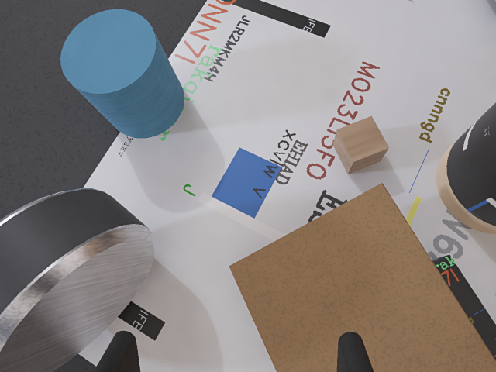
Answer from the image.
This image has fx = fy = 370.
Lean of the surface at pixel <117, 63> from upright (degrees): 90
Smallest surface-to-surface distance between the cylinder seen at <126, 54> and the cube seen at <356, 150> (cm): 9.5
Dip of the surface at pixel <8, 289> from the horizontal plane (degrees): 1
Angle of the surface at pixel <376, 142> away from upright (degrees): 90
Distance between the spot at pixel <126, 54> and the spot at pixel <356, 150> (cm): 12.6
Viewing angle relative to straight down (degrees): 18
